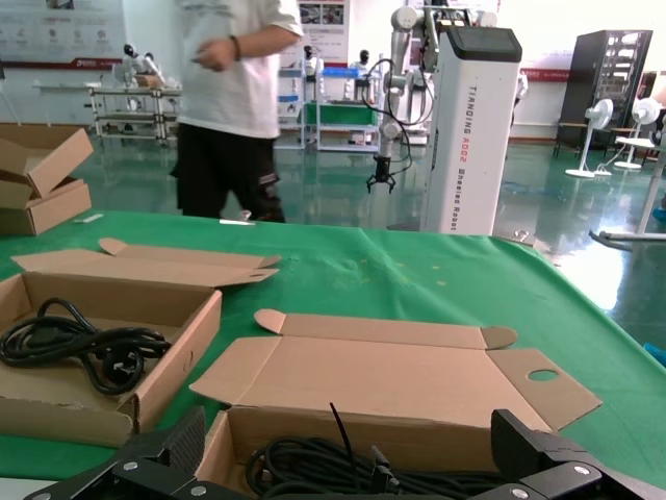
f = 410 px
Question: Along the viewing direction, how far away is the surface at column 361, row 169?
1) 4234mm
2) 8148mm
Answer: 1

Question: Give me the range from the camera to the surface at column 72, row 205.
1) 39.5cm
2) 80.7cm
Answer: 2

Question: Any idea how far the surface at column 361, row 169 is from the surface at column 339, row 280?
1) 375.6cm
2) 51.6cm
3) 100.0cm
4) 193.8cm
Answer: 1

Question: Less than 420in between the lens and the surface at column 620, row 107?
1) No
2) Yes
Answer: 2

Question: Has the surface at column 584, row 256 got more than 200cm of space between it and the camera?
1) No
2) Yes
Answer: 2

